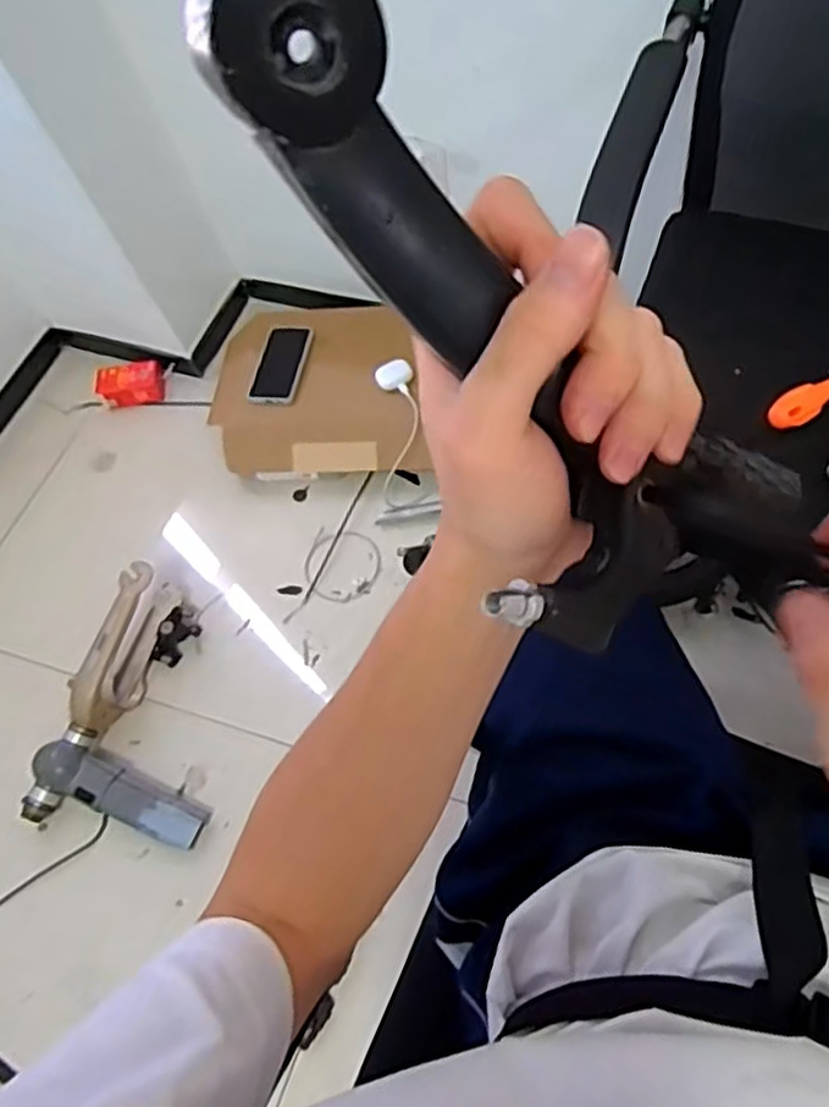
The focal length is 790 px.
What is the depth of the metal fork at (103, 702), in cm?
111.0
